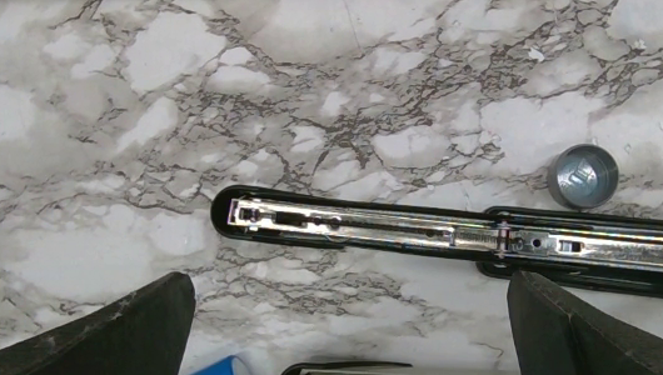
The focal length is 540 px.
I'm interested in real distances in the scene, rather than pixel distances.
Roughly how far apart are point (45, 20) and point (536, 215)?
0.29 meters

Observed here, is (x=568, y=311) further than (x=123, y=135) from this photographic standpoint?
No

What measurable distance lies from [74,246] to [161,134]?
79 mm

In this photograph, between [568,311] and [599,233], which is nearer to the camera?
[568,311]

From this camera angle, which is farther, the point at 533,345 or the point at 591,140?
the point at 591,140

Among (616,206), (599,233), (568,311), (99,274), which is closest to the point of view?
(568,311)

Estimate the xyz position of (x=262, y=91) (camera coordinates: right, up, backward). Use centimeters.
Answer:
(-3.7, 5.2, -30.5)

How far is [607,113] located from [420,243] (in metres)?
0.12

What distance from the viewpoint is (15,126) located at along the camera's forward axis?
1.060ft

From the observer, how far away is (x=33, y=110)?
323 mm

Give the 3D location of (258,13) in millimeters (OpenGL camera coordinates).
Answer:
(-40, 97, -311)

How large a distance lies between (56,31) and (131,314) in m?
0.27

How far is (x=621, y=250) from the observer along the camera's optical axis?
24.3 centimetres

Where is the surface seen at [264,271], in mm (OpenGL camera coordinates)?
(-35, -46, -293)

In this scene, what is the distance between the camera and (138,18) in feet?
1.05

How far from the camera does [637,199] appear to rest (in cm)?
27.0

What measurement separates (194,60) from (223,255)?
0.360 ft

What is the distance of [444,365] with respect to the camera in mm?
274

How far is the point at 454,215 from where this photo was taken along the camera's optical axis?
25.9 cm

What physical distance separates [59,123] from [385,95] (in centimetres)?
18.4

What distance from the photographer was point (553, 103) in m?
0.28

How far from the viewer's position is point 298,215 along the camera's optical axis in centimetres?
26.7

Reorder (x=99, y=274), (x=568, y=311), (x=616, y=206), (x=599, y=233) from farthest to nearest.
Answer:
(x=99, y=274)
(x=616, y=206)
(x=599, y=233)
(x=568, y=311)
